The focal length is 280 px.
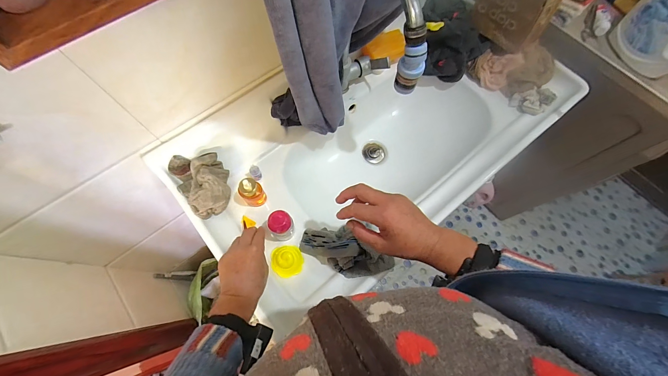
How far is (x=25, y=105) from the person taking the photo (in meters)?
0.38

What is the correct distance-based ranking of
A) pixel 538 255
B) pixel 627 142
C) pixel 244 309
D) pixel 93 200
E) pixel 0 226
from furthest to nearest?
1. pixel 538 255
2. pixel 627 142
3. pixel 93 200
4. pixel 0 226
5. pixel 244 309

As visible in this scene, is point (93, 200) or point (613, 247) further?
point (613, 247)

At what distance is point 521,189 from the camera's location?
1207 mm

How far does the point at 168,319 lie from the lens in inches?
32.61

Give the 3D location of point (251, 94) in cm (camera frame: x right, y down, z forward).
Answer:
(-18.2, -20.5, 61.9)

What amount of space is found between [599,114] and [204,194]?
1.08 meters

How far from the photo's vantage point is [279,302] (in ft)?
1.74

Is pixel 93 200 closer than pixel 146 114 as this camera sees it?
No

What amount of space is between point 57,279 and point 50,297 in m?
0.06

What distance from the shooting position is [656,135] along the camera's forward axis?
712 mm

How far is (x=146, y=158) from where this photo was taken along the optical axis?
0.56 m

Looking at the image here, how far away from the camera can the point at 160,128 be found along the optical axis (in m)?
0.54

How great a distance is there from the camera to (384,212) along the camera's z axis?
1.199 feet

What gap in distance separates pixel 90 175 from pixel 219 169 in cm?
22.0

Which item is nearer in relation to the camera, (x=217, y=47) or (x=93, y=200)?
(x=217, y=47)

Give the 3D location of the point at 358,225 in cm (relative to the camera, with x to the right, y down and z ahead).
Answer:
(3.6, 5.4, 40.6)

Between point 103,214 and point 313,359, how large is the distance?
65.7 cm

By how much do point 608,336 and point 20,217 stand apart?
0.77 m

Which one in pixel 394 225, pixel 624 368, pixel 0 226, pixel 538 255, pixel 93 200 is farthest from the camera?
pixel 538 255

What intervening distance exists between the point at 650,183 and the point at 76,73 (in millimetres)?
2113

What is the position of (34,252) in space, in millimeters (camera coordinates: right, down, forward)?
(-612, 132, 574)

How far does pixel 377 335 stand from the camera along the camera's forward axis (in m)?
0.20
